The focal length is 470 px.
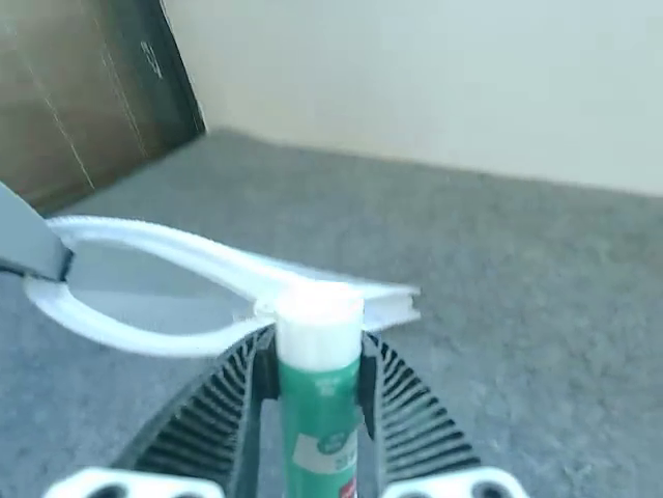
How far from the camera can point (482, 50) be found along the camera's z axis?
0.43 meters

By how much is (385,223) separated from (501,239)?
0.11 m

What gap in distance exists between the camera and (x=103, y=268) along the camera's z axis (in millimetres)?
190

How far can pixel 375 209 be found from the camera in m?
0.48

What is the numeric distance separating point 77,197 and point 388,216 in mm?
436

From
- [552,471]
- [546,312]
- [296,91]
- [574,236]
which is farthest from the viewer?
[296,91]

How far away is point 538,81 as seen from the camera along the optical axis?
0.42 meters

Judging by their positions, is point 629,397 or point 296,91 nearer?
point 629,397

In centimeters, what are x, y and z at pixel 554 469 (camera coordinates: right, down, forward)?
(10.4, 10.9, 23.2)

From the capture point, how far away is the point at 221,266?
0.622ft

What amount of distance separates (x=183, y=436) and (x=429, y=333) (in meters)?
0.25

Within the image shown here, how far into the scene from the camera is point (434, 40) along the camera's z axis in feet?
1.49

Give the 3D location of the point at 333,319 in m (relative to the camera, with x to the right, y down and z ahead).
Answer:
(-0.003, 0.016, 0.110)

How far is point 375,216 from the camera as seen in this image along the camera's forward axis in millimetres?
466

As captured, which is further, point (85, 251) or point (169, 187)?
point (169, 187)

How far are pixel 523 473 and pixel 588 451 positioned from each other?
3.5 cm

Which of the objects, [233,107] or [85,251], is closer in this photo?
[85,251]

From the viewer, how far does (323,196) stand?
1.710 feet

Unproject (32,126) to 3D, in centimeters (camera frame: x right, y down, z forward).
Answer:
(-37.2, -14.7, 55.9)

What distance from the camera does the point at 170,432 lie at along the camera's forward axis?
0.284 ft

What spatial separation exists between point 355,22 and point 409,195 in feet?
0.61

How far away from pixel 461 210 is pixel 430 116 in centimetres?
12.1

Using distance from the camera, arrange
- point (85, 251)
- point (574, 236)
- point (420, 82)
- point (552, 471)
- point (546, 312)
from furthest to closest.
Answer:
1. point (420, 82)
2. point (574, 236)
3. point (546, 312)
4. point (552, 471)
5. point (85, 251)
